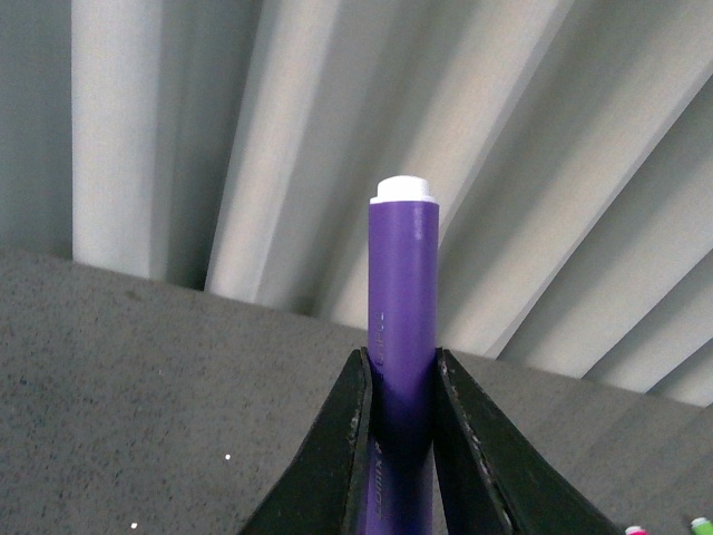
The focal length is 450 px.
Query: please estimate depth for point column 354, row 475
Result: Around 2.5 in.
Query: Is point column 525, row 221 further away from the camera than point column 38, row 398? Write 1 for yes and 0 for no.
Result: 1
Query: How long would a straight line from point column 196, row 58 to point column 310, row 236 be?
Result: Around 6.8 in.
Query: I need the actual distance from point column 354, row 475 to point column 125, row 435, not the on-screen one.
Result: Around 10.8 in.
Query: Who's closer to the camera, point column 196, row 58 or point column 125, row 435?
Result: Point column 125, row 435.
